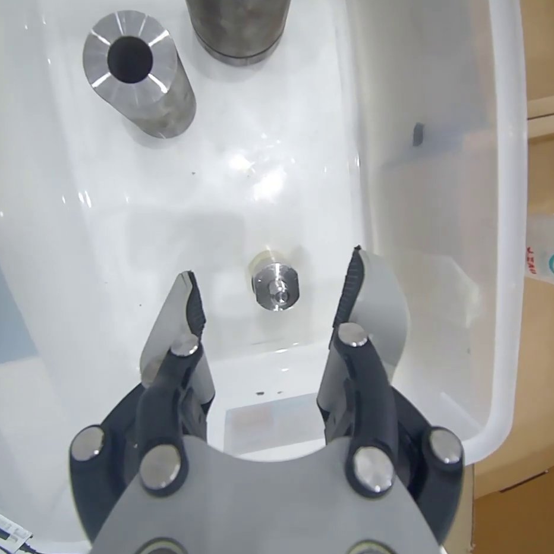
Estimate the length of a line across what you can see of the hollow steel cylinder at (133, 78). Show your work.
Physical size ≈ 3.6 cm
Opposite edges: (97, 93), (180, 60)
Size in the image = √((180 - 97)² + (93 - 60)²) = 89 px
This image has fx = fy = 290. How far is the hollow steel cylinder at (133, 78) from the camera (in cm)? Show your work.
Distance from the camera = focal length × physical size / size in the image = 290 × 3.6 / 89 = 11.7 cm
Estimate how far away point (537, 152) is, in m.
0.182
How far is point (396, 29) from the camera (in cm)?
12.6
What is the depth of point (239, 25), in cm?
12.1
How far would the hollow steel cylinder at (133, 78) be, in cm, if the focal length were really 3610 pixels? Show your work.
Distance from the camera = focal length × physical size / size in the image = 3610 × 3.6 / 89 = 146.0 cm
